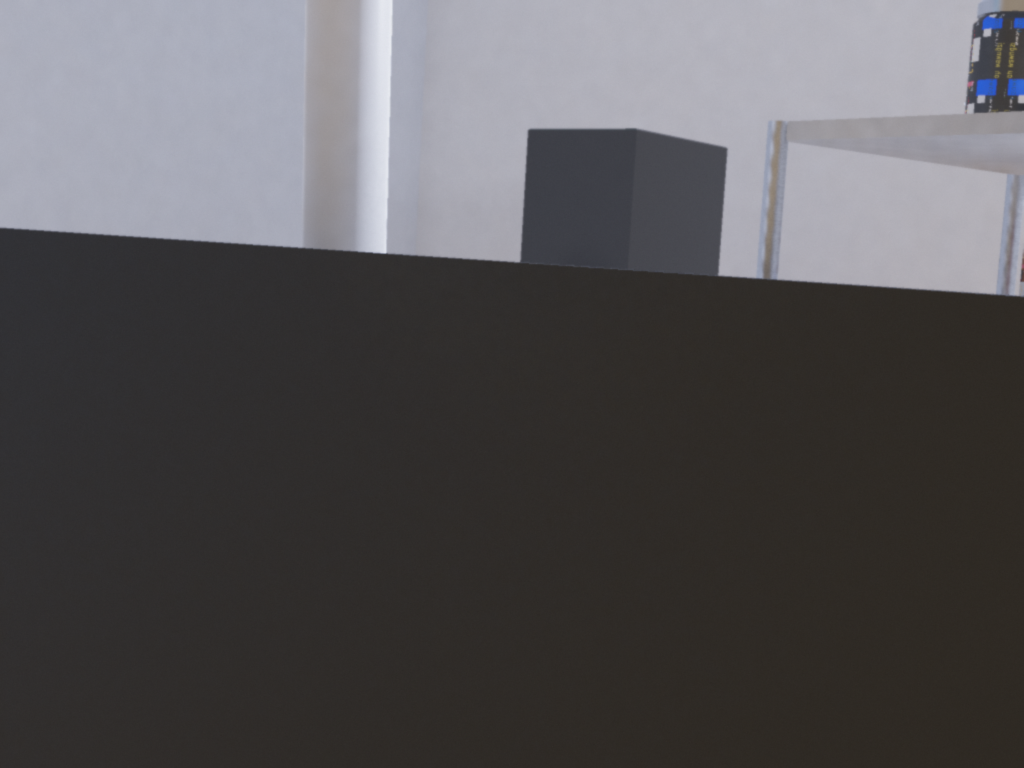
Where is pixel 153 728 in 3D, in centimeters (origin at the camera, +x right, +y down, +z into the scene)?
(-26.0, 25.0, 96.0)

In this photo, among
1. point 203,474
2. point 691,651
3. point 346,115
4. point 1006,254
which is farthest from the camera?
point 1006,254

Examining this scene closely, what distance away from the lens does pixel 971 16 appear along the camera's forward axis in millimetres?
4367

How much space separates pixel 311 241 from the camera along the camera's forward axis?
1.063 meters

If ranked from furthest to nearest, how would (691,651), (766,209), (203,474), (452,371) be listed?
(766,209)
(203,474)
(452,371)
(691,651)

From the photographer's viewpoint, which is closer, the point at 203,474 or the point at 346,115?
the point at 203,474

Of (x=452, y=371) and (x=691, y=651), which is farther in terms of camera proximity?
(x=452, y=371)

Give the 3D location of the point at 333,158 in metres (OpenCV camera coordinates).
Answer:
(-0.141, -0.178, 1.044)

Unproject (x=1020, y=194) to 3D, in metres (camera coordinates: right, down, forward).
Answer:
(0.568, -0.212, 1.477)

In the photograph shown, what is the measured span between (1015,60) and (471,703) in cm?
77.0

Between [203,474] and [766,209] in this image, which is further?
[766,209]

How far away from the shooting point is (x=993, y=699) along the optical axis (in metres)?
0.611

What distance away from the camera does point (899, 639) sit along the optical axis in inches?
25.00

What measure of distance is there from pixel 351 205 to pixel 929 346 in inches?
21.77

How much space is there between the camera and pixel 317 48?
3.406 feet

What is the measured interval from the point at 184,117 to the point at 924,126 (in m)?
3.320

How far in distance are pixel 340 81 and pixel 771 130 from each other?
0.411 metres

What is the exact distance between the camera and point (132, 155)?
12.751 feet

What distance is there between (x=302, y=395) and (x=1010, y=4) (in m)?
0.741

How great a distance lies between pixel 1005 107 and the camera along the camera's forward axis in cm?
117.5

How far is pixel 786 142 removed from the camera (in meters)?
1.211

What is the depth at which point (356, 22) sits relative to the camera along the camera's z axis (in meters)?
1.030

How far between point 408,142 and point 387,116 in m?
4.256
